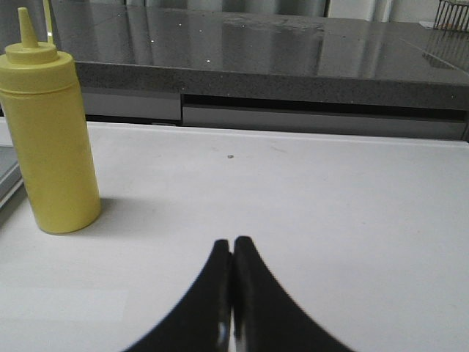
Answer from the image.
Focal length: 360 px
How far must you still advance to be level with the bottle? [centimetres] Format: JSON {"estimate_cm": 18.9}
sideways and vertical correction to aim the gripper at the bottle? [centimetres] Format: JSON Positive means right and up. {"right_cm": -15.5, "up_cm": 1.9}
